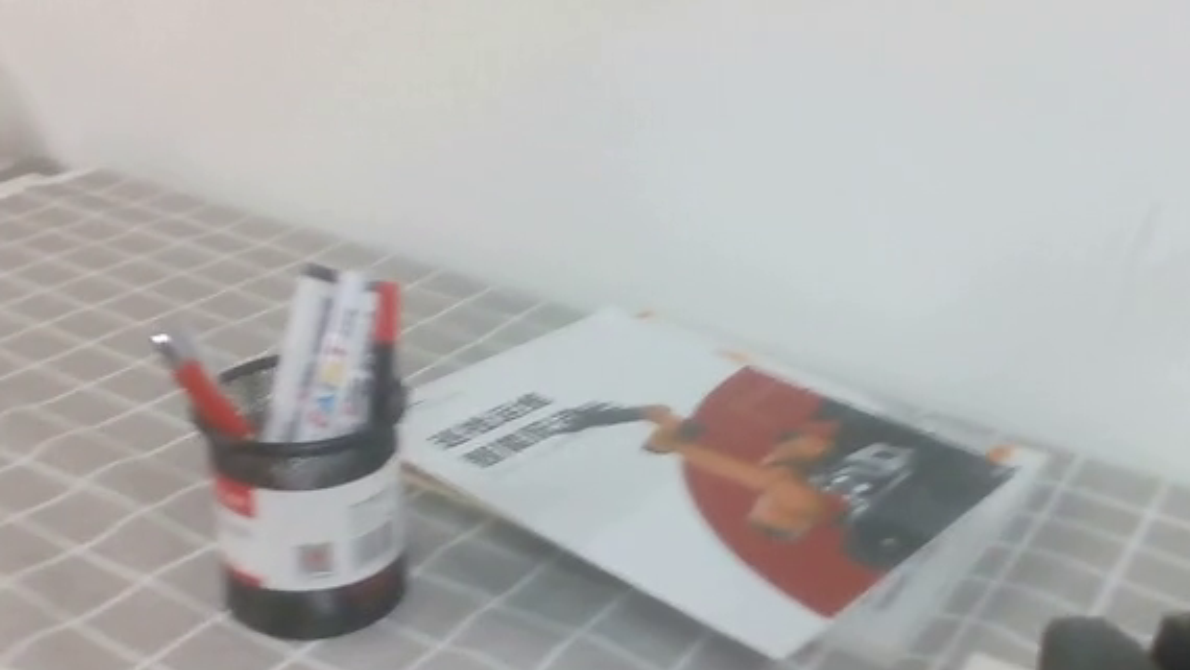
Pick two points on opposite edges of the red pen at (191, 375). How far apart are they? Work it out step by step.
True size ≈ 5.1 cm
Edges: (162, 335), (235, 436)
Apparent size = √((235 − 162)² + (436 − 335)²) = 125 px
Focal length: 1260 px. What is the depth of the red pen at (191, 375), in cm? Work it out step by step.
Depth = focal length × true size / apparent size = 1260 × 5.1 / 125 = 51.4 cm
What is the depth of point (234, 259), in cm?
100.2
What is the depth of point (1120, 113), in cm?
66.4
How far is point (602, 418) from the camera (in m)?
0.697
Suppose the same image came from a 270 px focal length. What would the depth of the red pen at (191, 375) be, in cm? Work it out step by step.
Depth = focal length × true size / apparent size = 270 × 5.1 / 125 = 11.0 cm
